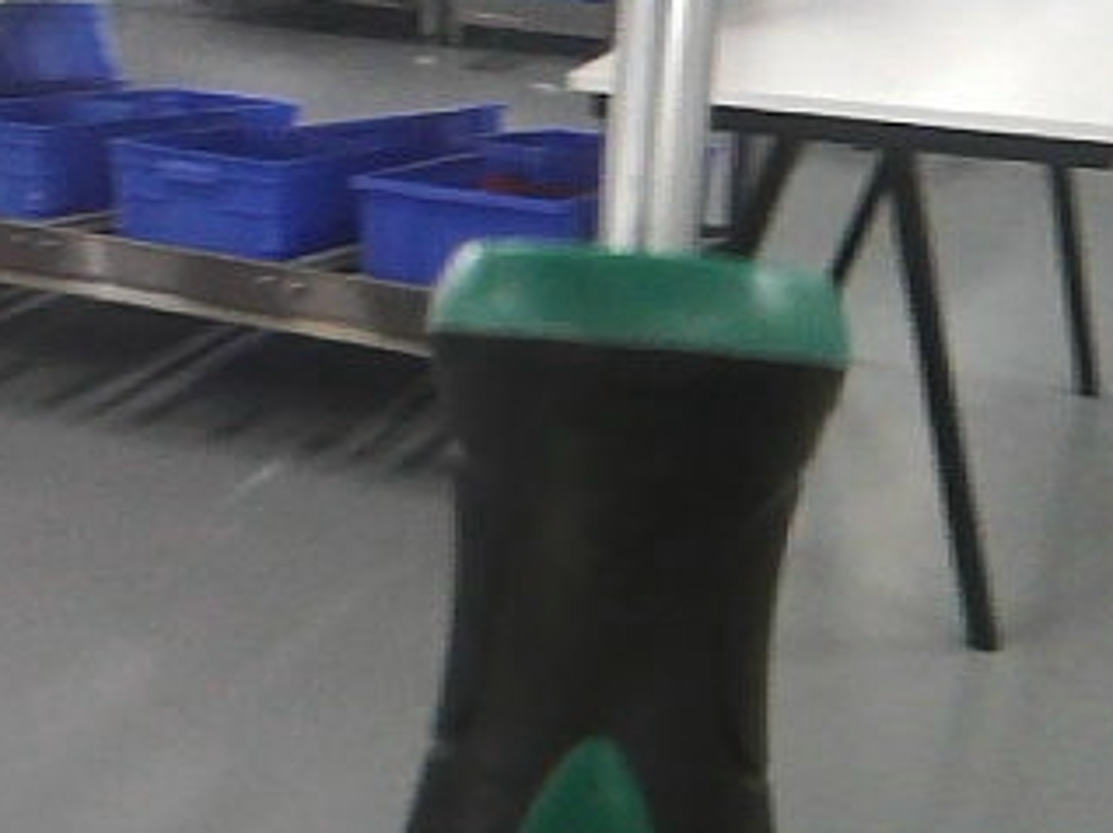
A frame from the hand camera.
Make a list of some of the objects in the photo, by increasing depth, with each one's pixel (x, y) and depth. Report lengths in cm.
blue plastic bin: [414, 222]; 252.6 cm
blue plastic bin: [239, 190]; 265.3 cm

